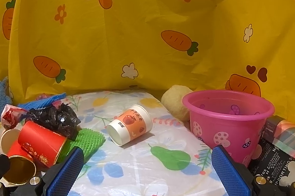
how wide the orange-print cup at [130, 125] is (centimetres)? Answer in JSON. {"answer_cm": 6.2}
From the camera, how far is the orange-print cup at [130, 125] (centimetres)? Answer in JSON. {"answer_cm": 31.1}
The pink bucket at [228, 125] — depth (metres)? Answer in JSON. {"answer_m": 0.265}
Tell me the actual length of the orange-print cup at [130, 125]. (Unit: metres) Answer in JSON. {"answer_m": 0.096}
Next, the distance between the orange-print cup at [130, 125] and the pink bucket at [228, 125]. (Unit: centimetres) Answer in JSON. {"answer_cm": 19.4}
